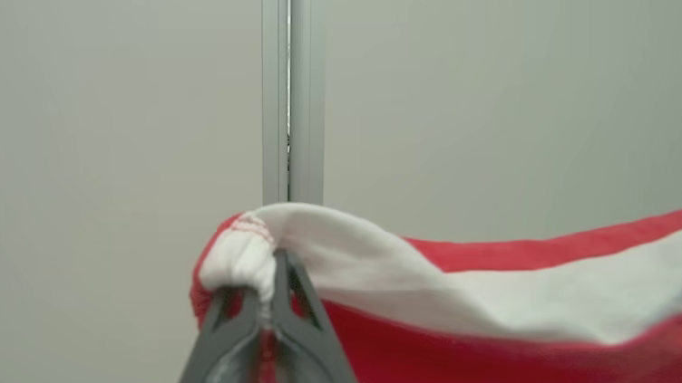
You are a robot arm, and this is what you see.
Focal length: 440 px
From where this photo was taken, how far away is the spot at pixel (488, 33)? No need to be exact. Answer in a sentence.
Its depth is about 24 inches.
I'd like the distance from the camera to the spot at pixel (623, 47). No need to be exact. Answer in a sentence.
It's 29 inches away.
Is the spot at pixel (60, 119) out past 10 inches from the camera?
Yes.
How far do you reckon the spot at pixel (227, 82) is from the spot at pixel (623, 47)? No need to be exact. Answer in a sentence.
That's roughly 23 inches.
Which of these is closer to the viewer: the spot at pixel (47, 65) or the spot at pixel (272, 62)? Tell me briefly.
The spot at pixel (47, 65), by the look of it.
Along the viewing direction, how far away is the spot at pixel (227, 82)? No need to be exact. Tell me briefly.
About 18 inches.
